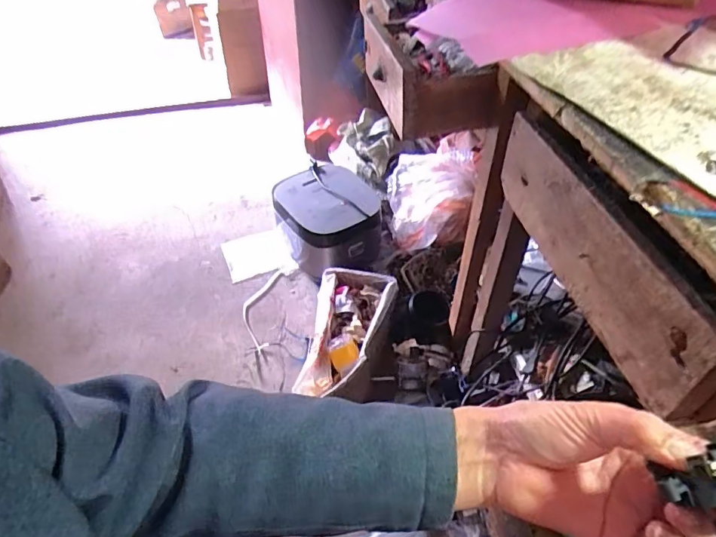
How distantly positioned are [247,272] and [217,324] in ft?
0.701

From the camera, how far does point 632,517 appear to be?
0.937ft

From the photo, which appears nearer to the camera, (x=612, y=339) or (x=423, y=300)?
(x=612, y=339)

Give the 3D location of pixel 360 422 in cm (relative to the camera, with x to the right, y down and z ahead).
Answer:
(0.2, 10.6, 33.1)

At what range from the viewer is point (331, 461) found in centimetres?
31.5

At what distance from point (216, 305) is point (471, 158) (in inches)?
32.30

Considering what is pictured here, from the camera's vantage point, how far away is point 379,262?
4.636ft

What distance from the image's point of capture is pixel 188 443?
317 mm

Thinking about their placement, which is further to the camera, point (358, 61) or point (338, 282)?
point (358, 61)

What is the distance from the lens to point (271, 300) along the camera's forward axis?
1363 mm

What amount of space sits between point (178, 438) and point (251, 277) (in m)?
1.129

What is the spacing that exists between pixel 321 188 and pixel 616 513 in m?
1.134

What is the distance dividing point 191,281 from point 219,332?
8.01 inches

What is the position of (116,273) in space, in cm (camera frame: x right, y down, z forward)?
(-71.4, 1.4, 141.6)

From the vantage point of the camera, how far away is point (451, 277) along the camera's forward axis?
1296 mm

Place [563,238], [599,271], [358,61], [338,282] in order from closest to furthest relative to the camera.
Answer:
[599,271] < [563,238] < [338,282] < [358,61]

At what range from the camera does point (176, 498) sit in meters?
0.308

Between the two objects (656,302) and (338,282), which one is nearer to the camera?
(656,302)

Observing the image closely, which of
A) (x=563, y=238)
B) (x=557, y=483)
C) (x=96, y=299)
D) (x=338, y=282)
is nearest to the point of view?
(x=557, y=483)

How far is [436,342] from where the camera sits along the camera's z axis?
1208mm

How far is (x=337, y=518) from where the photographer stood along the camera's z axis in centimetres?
31.6

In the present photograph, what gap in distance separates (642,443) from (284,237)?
4.227 ft

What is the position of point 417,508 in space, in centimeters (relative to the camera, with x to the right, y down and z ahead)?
(3.8, 15.5, 30.9)
